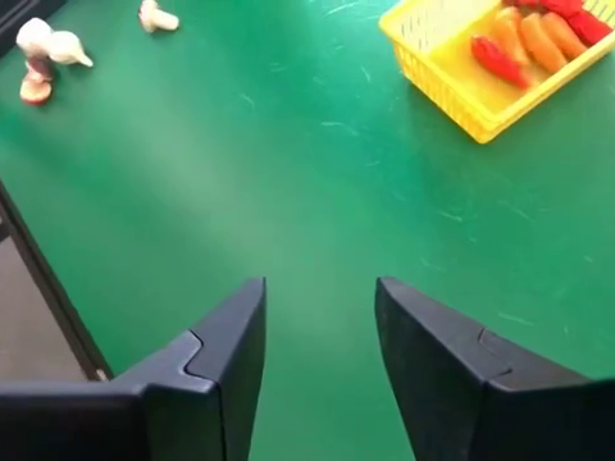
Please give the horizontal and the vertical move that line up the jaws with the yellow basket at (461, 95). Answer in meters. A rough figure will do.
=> right 0.10 meters; up 0.04 meters
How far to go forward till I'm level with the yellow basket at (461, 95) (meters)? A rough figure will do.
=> 0.18 meters
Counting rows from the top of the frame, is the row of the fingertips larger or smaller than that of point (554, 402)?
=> smaller
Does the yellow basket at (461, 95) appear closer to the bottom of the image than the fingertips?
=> no
